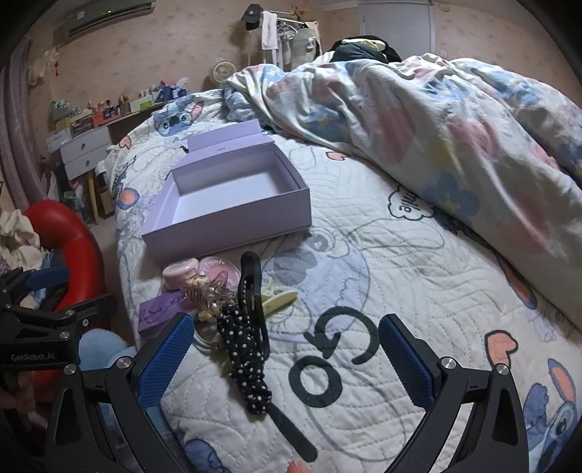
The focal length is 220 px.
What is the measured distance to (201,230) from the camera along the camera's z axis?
0.259 m

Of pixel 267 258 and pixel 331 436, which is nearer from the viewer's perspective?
pixel 331 436

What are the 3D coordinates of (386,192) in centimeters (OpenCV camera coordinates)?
(18.2, -10.3, 37.6)

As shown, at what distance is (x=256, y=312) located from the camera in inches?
7.72

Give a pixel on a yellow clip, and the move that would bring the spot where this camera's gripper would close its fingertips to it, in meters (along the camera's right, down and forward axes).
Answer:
(278, 297), offset (-0.010, 0.013, 0.095)

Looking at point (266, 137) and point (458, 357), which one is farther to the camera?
point (266, 137)

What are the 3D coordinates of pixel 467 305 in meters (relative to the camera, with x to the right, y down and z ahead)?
(0.216, 0.068, 0.197)

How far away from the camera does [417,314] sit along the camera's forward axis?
0.676 ft

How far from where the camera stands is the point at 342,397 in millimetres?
155

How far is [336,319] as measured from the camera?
0.711 ft

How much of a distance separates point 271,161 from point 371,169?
0.210 meters

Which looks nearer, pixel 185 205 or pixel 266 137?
pixel 185 205

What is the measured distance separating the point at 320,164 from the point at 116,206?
0.482 meters

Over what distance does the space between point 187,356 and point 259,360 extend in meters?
0.077

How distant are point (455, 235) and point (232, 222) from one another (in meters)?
0.331

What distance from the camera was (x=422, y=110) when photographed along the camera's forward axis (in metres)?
0.287

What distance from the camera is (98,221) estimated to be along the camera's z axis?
48.71 inches

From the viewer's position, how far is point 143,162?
541mm
